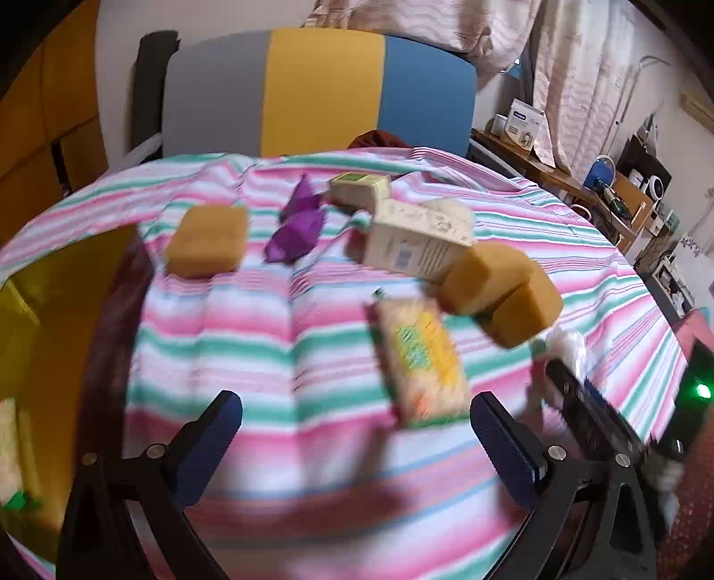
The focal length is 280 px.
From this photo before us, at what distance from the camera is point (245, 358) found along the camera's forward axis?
170 millimetres

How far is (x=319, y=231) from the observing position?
0.235 metres

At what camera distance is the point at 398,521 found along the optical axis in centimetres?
12.0

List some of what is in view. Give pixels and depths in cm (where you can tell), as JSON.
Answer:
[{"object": "small box", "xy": [359, 190], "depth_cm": 27.6}, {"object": "yellow snack packet", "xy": [420, 362], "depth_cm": 16.6}, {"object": "white carton", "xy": [420, 246], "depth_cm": 22.4}, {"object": "purple wrapper", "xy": [299, 228], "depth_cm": 21.8}, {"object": "gold tin", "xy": [40, 339]}]

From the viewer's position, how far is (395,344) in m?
0.177

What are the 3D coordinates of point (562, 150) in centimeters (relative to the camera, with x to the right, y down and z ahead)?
(102.4, -79.5, 87.8)

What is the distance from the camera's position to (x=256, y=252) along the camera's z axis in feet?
0.780

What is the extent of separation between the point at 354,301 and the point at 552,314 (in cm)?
16.7

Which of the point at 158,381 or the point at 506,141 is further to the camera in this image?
the point at 506,141

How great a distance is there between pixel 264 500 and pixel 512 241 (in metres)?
0.412

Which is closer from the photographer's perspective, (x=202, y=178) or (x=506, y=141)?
(x=202, y=178)

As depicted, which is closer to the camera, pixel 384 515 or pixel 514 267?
pixel 384 515

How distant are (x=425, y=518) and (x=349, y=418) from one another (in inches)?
3.11

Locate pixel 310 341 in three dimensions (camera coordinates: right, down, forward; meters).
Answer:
(-0.031, 0.021, 0.189)

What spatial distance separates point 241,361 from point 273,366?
2.2 centimetres

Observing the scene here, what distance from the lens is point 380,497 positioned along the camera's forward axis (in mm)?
129

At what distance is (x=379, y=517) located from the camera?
0.398ft

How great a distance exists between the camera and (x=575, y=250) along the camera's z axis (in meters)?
0.393
